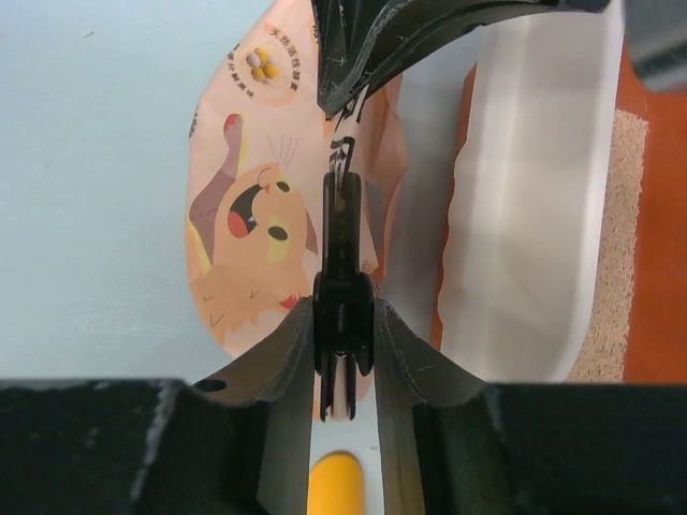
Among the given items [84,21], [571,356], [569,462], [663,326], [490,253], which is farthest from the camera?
[663,326]

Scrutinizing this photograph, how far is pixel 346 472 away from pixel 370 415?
4.8 cm

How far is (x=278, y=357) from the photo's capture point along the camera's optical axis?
93 millimetres

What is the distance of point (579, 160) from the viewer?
0.21m

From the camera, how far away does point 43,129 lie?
0.947ft

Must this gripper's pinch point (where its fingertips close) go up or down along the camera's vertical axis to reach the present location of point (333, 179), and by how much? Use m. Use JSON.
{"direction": "up", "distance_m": 0.046}

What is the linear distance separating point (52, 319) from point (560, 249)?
0.33 m

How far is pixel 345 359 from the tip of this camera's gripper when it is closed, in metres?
0.02

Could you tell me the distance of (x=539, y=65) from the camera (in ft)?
0.81

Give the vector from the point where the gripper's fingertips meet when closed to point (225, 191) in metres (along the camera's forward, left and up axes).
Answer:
(0.084, 0.067, 0.055)

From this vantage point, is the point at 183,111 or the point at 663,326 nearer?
the point at 183,111

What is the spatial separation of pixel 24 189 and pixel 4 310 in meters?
0.09

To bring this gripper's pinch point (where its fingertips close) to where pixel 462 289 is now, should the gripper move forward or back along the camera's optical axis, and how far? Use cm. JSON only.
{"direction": "forward", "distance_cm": 10.5}

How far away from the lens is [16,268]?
28.7 centimetres

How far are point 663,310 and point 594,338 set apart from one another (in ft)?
0.22

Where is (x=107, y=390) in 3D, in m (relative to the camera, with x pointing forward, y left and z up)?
(0.035, 0.020, -0.011)

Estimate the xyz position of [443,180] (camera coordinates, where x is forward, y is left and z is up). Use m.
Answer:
(0.369, -0.084, 0.070)

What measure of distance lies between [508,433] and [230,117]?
224 millimetres

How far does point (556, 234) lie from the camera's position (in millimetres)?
221

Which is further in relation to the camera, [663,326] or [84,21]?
[663,326]

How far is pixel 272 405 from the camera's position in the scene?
0.07 meters

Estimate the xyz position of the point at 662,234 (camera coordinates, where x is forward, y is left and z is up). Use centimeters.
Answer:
(40.0, -30.3, 2.5)

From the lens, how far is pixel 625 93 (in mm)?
388

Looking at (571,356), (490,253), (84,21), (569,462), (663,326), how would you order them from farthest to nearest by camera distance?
(663,326) > (84,21) > (490,253) > (571,356) > (569,462)

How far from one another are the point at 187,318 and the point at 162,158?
120mm

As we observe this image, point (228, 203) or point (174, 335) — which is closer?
point (228, 203)

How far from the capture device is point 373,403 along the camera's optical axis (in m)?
0.35
